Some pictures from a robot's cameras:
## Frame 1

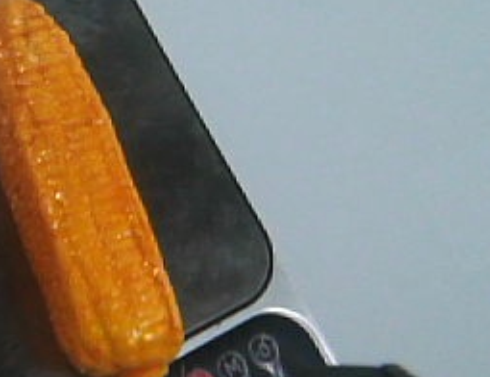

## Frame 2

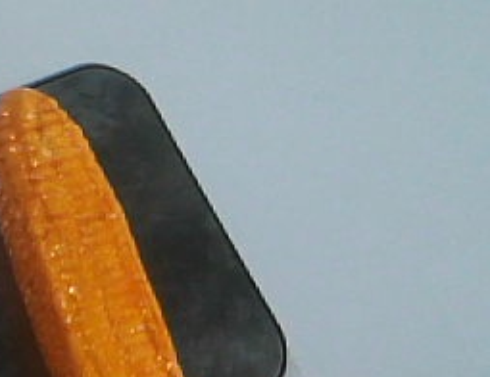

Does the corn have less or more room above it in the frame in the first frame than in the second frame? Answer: Less.
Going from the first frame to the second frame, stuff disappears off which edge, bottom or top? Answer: Bottom.
